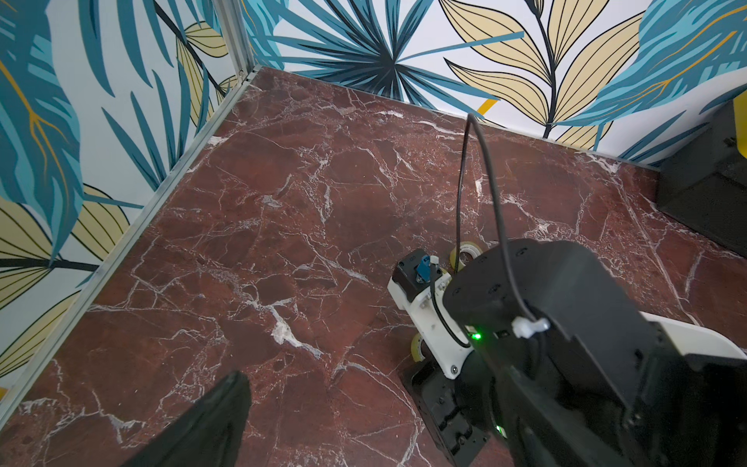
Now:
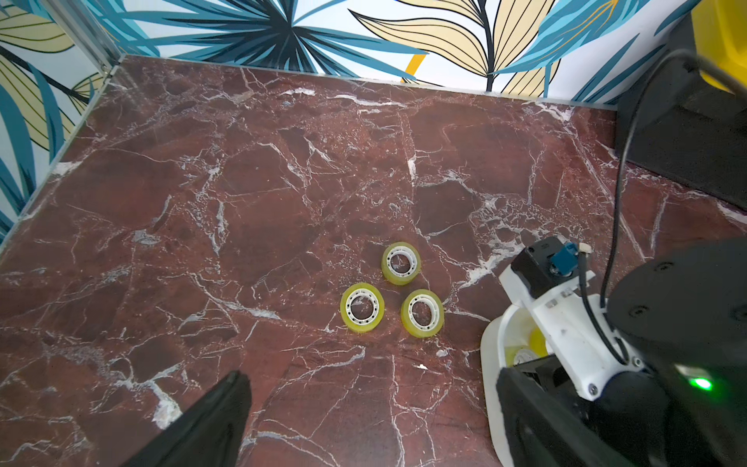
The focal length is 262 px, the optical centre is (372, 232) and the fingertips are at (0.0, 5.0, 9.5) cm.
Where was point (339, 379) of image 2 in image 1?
[413, 337]
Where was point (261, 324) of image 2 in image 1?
[354, 282]
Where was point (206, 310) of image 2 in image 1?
[313, 263]
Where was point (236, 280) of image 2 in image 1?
[337, 246]
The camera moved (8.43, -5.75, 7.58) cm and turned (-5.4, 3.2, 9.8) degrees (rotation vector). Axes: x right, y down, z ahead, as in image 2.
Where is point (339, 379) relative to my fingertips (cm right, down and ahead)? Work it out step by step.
Match in image 1: (413, 337)
Lens distortion: small
Corrected for the turn = (413, 337) rotated by (5.4, -3.2, -9.8) degrees = (412, 302)
Disparity in y = 302 - 379 = -77 px
Pixels from centre = 302 - 232 = 70 px
Depth = (focal length * move down - pixels from centre * move ahead) / disparity = (262 * (-5.75) - 70 * 7.58) / (-77) = (-1506.5 - 530.6) / (-77) = -2037.1 / (-77) = 26.5 cm
Right of the camera ~ -3.3 cm
Down from the camera ~ 13.9 cm
Offset = (right, down, depth) - fingertips = (-3.3, 13.9, 26.5) - (0.0, 5.0, 9.5) = (-3.3, 8.9, 17.0) cm
Between the fingers? no
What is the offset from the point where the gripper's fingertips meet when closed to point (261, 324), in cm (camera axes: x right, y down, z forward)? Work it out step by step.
Match in image 1: (354, 282)
Lens distortion: small
Corrected for the turn = (354, 282) rotated by (5.4, -3.2, -9.8) degrees = (346, 261)
Disparity in x = 346 - 261 = 85 px
Pixels from centre = 346 - 372 = -26 px
Depth = (focal length * move right - pixels from centre * move ahead) / disparity = (262 * 8.43 - (-26) * 7.58) / 85 = (2208.66 - (-197.08)) / 85 = 2405.74 / 85 = 28.3 cm
Right of the camera ~ -12.1 cm
Down from the camera ~ 9.4 cm
Offset = (right, down, depth) - fingertips = (-12.1, 9.4, 28.3) - (0.0, 5.0, 9.5) = (-12.1, 4.4, 18.8) cm
Between the fingers? no
